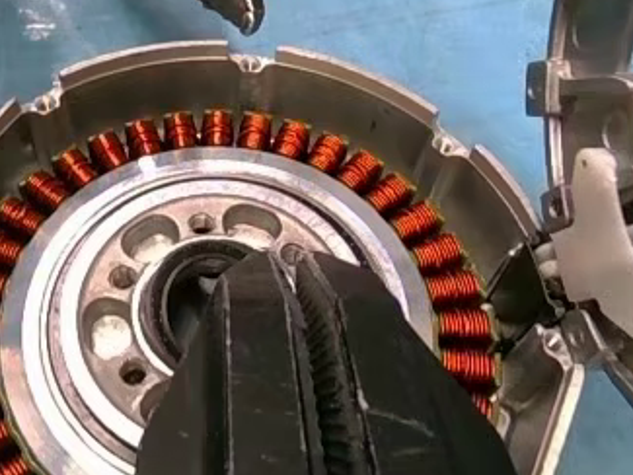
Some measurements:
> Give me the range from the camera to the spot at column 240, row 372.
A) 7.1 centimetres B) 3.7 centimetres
A
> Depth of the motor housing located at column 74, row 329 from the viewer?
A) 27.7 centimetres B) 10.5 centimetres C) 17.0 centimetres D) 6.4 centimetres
B
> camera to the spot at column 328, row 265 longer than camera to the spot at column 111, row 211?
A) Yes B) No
B
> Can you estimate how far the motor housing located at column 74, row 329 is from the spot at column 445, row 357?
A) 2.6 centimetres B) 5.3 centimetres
B
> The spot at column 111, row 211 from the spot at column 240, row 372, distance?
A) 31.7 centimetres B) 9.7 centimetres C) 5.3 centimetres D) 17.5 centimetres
C
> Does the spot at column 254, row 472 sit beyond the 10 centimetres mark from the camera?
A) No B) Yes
A
